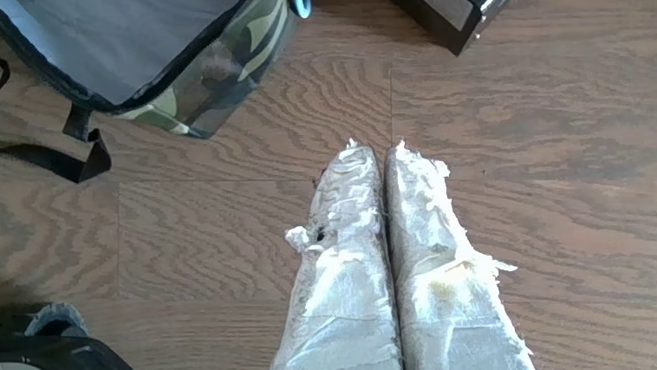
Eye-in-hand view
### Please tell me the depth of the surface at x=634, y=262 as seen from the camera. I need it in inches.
Its depth is about 22.7 in.

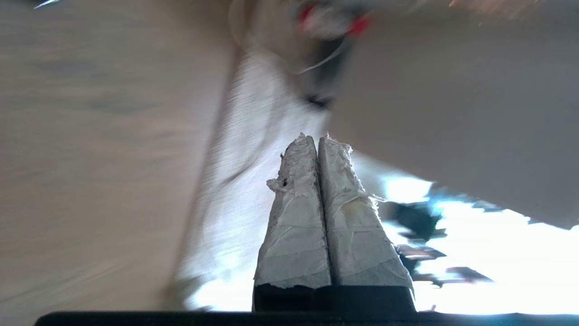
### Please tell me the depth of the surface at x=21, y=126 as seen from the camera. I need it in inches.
Its depth is about 16.4 in.

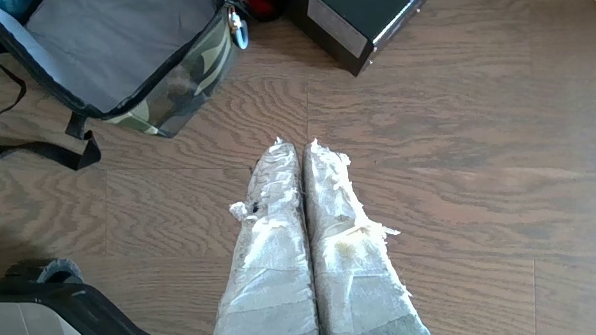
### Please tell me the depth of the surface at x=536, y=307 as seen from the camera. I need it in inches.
Its depth is about 23.6 in.

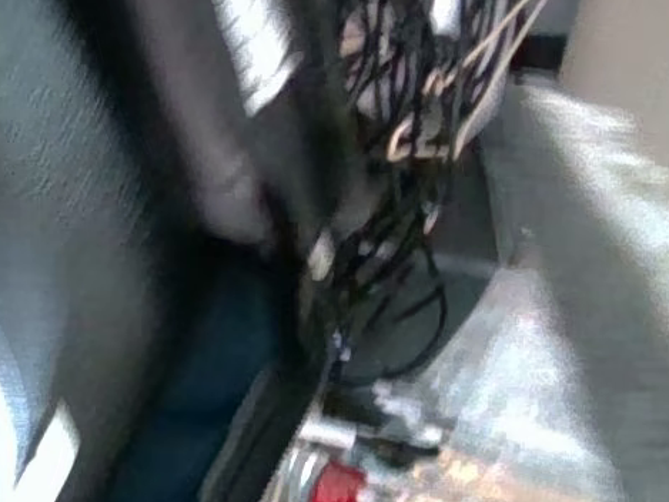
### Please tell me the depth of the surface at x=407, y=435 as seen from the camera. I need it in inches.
Its depth is about 23.0 in.

